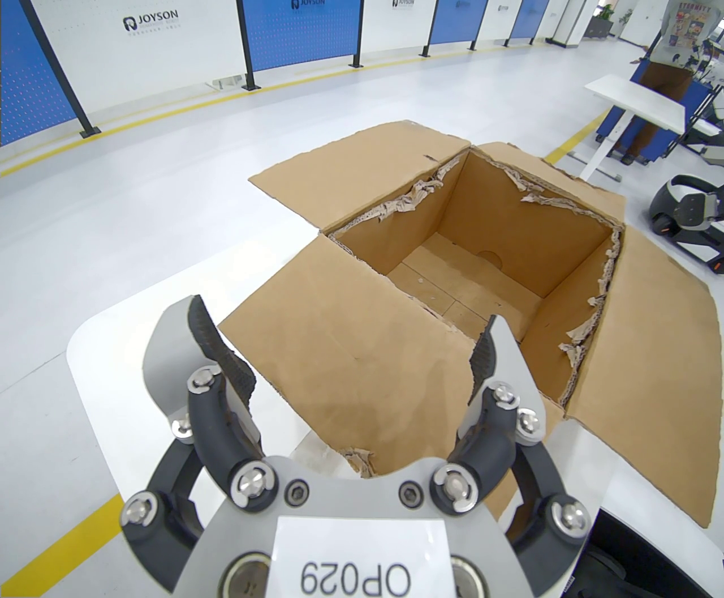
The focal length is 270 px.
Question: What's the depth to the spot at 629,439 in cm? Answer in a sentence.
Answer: The camera sees the spot at 629,439 at a depth of 16cm.

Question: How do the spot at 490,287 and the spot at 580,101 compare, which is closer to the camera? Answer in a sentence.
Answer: Between the spot at 490,287 and the spot at 580,101, the lens is nearest to the spot at 490,287.

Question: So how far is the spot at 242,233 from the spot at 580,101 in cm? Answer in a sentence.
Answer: In the real scene, the spot at 242,233 and the spot at 580,101 are separated by 441cm, point to point.

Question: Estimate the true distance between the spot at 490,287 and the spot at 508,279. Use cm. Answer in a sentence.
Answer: The distance of the spot at 490,287 from the spot at 508,279 is about 4cm.

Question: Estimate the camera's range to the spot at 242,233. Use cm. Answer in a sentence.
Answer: Measured from the camera, the spot at 242,233 is 141cm away.

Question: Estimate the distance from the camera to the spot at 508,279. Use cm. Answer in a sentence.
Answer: The estimated depth of the spot at 508,279 from the camera is 46cm.

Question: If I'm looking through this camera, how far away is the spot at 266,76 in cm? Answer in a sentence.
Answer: The distance from the camera to the spot at 266,76 is 270cm.

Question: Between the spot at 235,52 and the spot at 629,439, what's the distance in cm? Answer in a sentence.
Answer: The 3D distance between the spot at 235,52 and the spot at 629,439 comes to 337cm.

